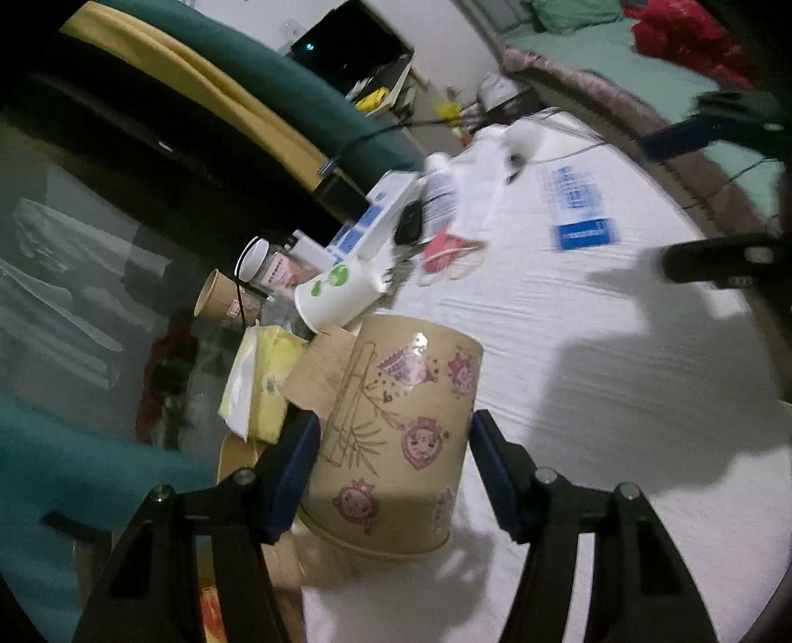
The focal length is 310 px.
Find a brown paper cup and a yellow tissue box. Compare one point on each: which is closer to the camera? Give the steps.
Brown paper cup: pixel (380, 494), depth ~ 9.1 cm
Yellow tissue box: pixel (278, 349), depth ~ 30.7 cm
Comparison: 9.1 < 30.7
Closer to the camera: brown paper cup
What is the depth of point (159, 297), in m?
0.755
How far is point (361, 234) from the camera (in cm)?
36.7
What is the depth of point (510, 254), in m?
0.252
